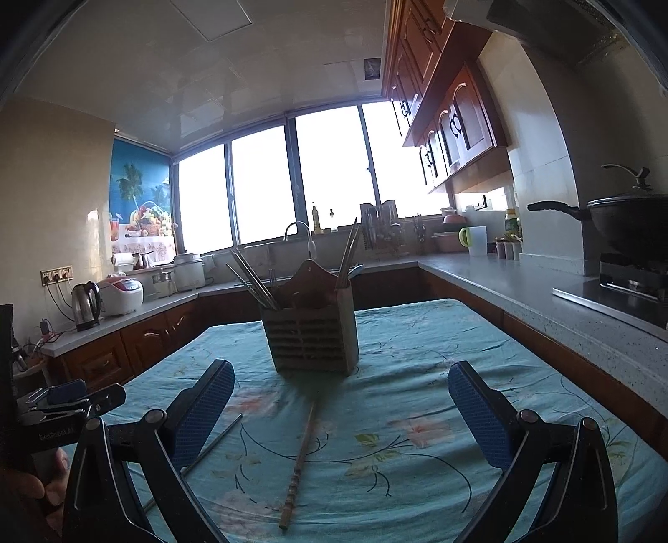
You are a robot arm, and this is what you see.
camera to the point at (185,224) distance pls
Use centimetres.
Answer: Roughly 225.1 cm.
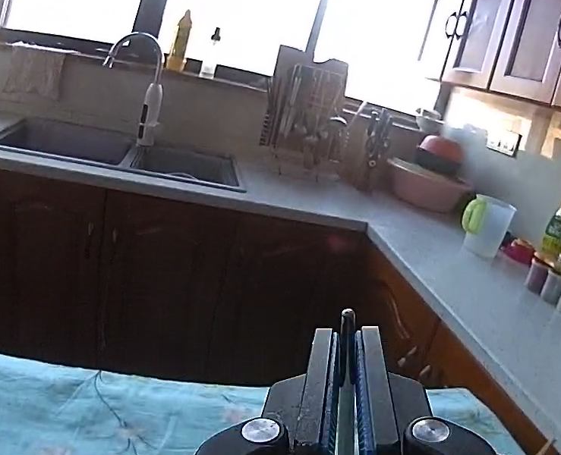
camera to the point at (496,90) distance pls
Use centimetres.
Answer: Roughly 120.3 cm.
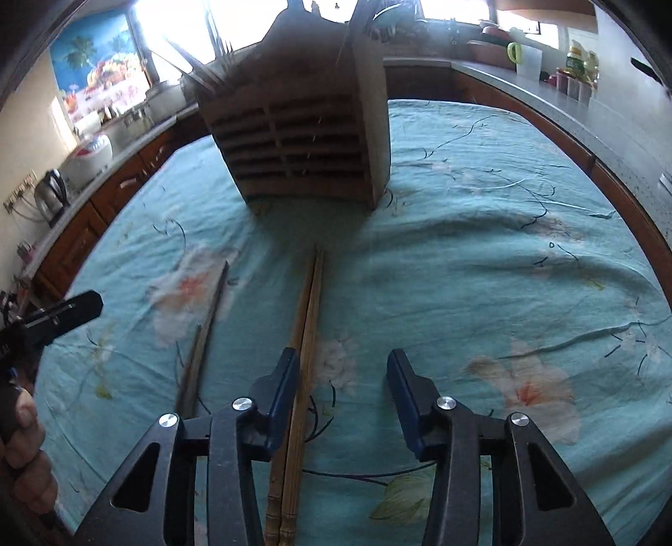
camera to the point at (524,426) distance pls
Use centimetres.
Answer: Roughly 5.8 cm.
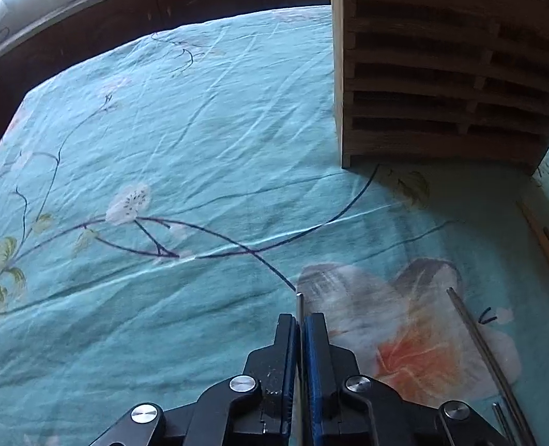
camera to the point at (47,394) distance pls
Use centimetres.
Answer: Roughly 10.9 cm.
